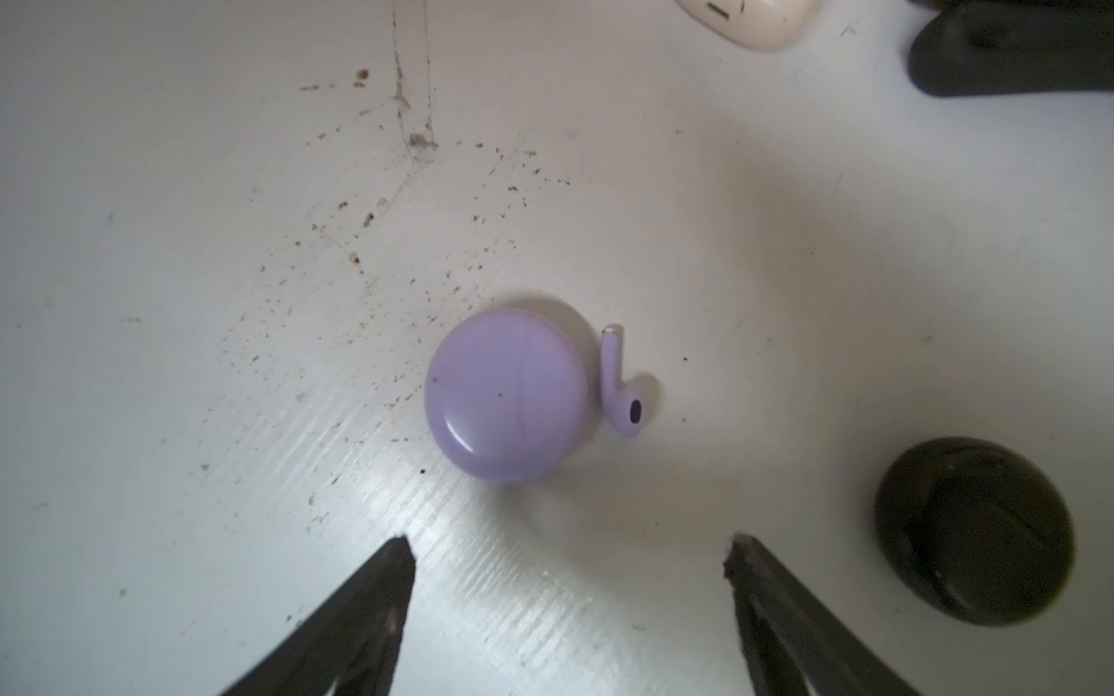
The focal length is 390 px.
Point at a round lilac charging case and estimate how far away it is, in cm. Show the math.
Pixel: (505, 380)
Endpoints: (425, 395), (588, 395)
Span in the image = 588 − 425 = 163 px
Real span ≈ 4.7 cm
Depth = focal length × real span ÷ span in the image = 390 × 4.7 ÷ 163 = 11.2 cm
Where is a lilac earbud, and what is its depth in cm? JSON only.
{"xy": [621, 397], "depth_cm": 12.8}
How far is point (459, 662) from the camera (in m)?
0.12
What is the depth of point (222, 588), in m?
0.12
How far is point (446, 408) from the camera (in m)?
0.11
